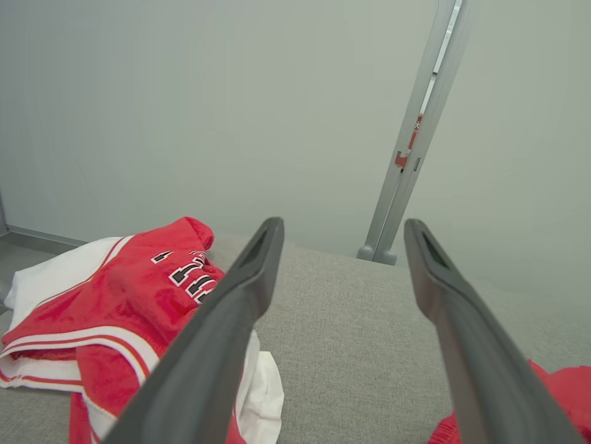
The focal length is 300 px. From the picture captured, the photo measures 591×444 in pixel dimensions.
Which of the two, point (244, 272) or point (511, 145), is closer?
point (244, 272)

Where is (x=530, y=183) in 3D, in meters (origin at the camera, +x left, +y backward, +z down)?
(-0.580, -0.672, -0.095)

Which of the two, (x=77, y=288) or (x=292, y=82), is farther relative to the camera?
(x=292, y=82)

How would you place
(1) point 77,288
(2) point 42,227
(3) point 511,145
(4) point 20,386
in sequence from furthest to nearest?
1. (2) point 42,227
2. (3) point 511,145
3. (1) point 77,288
4. (4) point 20,386

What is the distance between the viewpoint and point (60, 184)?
0.824m

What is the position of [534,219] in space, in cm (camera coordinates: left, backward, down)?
(-62.1, -70.7, -0.6)

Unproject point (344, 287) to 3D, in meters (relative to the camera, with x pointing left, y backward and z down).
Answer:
(-0.067, -0.407, 0.088)

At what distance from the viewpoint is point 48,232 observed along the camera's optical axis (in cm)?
89.3

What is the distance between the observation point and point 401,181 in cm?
71.6

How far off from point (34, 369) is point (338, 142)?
24.22 inches

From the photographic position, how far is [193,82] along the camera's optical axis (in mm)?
678

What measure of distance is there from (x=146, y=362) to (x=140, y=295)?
5.1cm

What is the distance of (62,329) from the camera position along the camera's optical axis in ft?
0.880

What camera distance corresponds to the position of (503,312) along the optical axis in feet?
1.348

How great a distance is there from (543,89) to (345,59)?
0.446 m

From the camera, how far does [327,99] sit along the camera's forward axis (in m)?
0.658

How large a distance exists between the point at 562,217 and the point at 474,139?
0.336 m

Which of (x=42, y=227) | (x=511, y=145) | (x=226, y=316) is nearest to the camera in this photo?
(x=226, y=316)

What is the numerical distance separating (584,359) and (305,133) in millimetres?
631

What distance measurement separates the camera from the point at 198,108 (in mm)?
701

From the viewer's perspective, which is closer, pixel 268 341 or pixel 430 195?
pixel 268 341

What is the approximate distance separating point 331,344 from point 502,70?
0.665 meters

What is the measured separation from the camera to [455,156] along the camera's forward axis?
67.2cm
